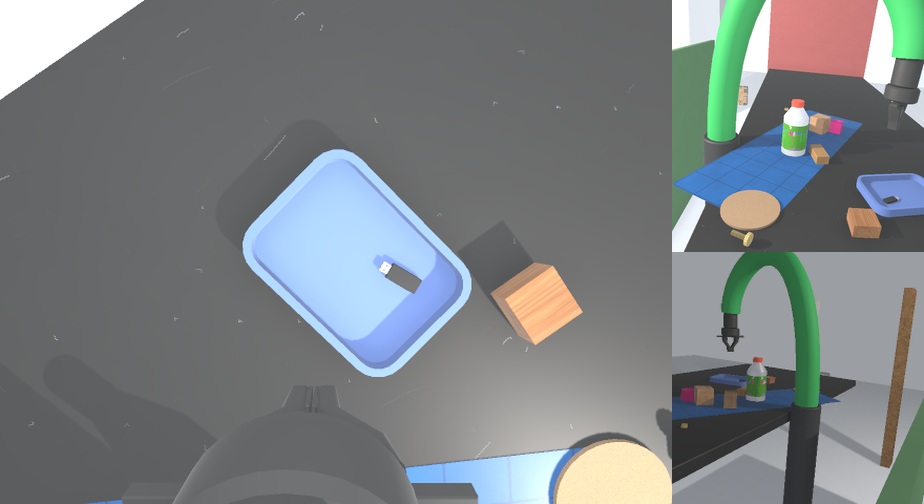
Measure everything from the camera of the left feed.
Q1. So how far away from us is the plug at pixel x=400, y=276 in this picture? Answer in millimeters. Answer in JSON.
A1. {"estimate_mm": 271}

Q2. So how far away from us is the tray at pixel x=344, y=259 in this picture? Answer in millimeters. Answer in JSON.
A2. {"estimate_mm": 274}

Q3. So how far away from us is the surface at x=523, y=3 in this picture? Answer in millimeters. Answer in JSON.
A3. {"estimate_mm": 267}

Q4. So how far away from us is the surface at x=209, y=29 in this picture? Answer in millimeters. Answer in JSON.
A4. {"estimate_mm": 260}

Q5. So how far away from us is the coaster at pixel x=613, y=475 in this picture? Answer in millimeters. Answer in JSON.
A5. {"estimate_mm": 296}

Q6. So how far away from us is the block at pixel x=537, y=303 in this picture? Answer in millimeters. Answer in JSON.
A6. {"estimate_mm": 262}

